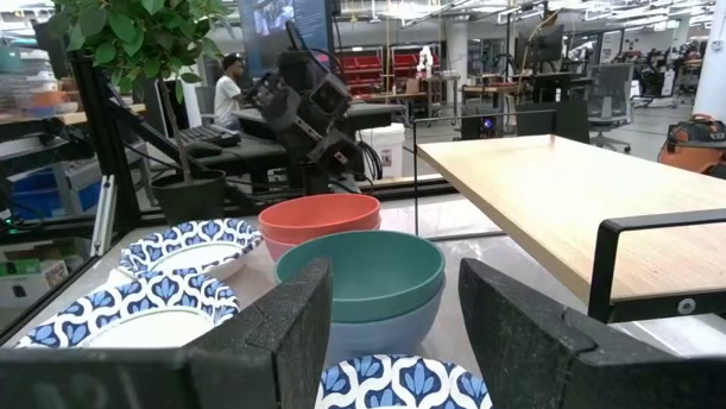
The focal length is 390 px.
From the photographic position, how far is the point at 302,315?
0.073 m

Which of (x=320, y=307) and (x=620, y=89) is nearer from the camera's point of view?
(x=320, y=307)

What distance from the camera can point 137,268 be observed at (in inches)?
19.50

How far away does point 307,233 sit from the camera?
0.419m

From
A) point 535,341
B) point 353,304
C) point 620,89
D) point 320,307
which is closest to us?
point 535,341

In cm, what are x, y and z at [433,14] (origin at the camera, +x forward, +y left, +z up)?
(349.2, -63.4, 171.7)

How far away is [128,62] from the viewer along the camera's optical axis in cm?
49.6

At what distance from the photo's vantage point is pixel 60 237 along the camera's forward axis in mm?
643

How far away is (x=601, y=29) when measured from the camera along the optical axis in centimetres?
343.9

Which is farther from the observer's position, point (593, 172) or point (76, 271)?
point (76, 271)

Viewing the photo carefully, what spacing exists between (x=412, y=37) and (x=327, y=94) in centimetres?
332.7

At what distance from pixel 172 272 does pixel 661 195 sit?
19.38 inches

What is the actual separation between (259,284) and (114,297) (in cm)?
15.5

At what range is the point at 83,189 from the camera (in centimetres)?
183.4

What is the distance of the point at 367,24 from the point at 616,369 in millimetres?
3786

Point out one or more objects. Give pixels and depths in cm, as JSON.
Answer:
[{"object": "green bowl", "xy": [363, 277], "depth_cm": 40.3}]

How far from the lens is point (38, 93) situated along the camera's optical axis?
1.576 metres

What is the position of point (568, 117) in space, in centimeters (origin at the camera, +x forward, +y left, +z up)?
(238.0, -126.6, 53.8)
